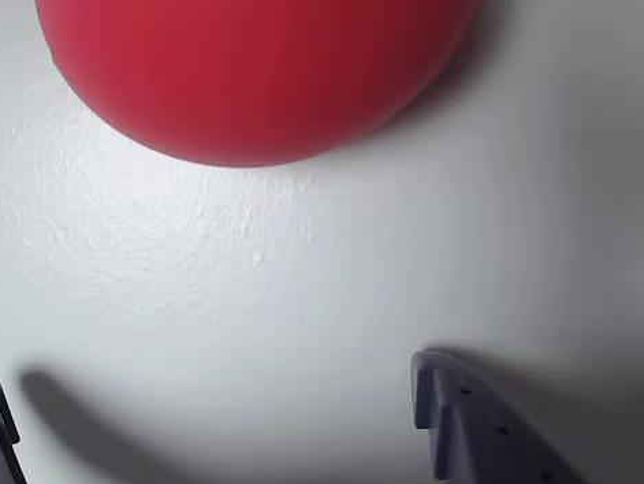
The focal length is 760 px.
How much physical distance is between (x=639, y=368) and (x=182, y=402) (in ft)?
0.273

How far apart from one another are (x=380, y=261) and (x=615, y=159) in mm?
45

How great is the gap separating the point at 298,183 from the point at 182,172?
2.0 centimetres

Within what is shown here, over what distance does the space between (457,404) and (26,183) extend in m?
0.085

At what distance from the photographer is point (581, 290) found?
12.5cm

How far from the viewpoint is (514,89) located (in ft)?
0.402

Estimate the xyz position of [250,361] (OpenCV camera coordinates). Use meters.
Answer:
(-0.012, 0.021, 0.127)

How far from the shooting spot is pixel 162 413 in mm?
129

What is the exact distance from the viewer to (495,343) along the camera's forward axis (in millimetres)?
126

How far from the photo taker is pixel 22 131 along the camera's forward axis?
0.128m

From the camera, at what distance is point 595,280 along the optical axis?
0.125m

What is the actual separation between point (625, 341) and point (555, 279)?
0.061 ft

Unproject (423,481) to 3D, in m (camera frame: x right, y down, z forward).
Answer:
(0.018, 0.043, 0.129)

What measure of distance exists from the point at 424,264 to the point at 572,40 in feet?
0.156

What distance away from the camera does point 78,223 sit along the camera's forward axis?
12.8 cm

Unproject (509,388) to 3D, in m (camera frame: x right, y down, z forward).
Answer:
(0.033, 0.026, 0.127)

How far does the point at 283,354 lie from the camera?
12.7 cm

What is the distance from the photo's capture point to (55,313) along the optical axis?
0.129 m
